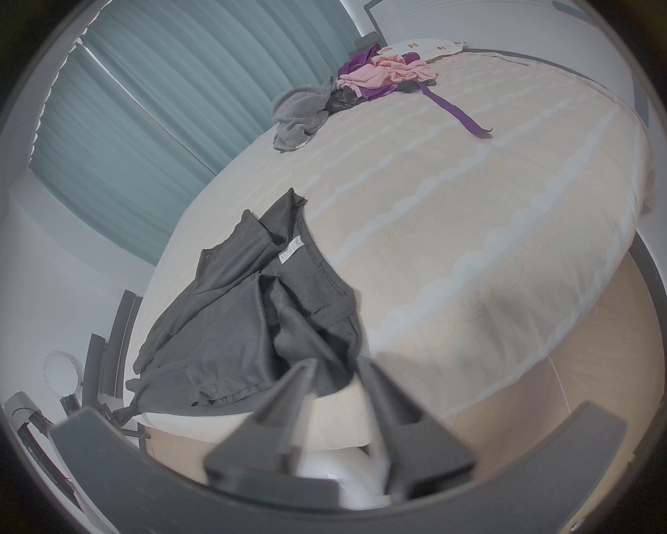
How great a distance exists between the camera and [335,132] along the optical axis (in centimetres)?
31.9

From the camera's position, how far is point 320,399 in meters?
0.10

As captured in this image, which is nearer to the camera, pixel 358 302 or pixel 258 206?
pixel 358 302

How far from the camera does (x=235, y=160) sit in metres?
0.96

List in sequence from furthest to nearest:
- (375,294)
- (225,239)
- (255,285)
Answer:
(225,239), (255,285), (375,294)

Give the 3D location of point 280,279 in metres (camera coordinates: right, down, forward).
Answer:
(-0.051, 0.013, 0.171)

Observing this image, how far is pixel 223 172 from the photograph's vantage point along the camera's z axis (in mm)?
942

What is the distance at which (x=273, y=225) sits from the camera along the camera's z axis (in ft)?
0.69

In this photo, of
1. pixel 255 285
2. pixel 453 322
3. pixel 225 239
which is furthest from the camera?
pixel 225 239

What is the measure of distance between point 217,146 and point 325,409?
1.82 metres

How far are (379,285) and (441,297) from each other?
0.04 meters

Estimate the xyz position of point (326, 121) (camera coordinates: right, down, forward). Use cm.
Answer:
(-1.7, -38.7, 40.1)

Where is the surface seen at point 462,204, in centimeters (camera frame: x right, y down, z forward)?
(10.0, -4.8, 11.7)

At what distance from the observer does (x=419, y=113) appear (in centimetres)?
21.5

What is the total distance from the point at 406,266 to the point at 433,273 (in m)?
0.02

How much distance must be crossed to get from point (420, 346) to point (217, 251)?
313 millimetres

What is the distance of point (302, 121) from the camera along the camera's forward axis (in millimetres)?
347

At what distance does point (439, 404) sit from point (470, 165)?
7.53 inches

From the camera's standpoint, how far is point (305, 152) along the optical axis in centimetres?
32.8

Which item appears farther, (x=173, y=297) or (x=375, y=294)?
(x=173, y=297)

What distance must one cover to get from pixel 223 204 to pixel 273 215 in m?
0.35

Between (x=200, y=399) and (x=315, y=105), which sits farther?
(x=315, y=105)

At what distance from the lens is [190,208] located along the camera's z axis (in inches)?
39.72
